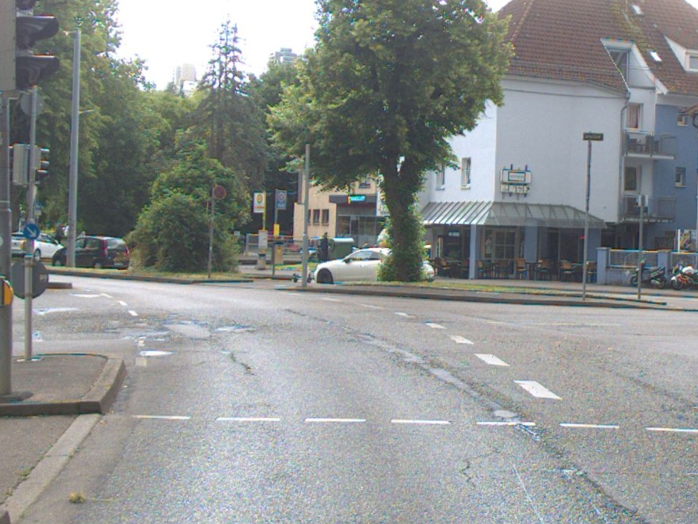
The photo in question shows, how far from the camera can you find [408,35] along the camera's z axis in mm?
33221

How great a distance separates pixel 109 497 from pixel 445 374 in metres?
6.95

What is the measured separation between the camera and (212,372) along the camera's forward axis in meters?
14.0

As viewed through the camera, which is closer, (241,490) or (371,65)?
(241,490)

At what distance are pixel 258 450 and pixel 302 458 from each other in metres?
0.50

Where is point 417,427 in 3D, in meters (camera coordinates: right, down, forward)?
(0.55, 1.25, 10.01)

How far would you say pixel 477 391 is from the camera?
41.1ft

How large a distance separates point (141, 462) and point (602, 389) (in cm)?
599

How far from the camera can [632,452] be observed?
8.88 m

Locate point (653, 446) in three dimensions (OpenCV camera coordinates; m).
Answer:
(2.26, 1.31, 9.23)

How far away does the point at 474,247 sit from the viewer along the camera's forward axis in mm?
57962

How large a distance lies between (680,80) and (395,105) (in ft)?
88.4

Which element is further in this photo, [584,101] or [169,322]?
[584,101]

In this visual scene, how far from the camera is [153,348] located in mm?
16898

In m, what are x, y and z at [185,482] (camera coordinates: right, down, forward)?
(-0.97, 1.25, 7.71)

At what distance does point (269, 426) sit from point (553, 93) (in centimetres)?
4866

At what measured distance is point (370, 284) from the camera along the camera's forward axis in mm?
37421

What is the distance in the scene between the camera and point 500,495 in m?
7.40

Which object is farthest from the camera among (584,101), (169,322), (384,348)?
(584,101)

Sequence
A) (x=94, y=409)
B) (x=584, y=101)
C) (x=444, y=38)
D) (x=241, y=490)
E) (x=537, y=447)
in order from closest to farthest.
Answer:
1. (x=241, y=490)
2. (x=537, y=447)
3. (x=94, y=409)
4. (x=444, y=38)
5. (x=584, y=101)

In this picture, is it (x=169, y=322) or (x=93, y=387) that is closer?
(x=93, y=387)

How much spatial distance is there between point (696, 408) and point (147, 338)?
9208 mm

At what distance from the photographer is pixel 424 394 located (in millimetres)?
12184
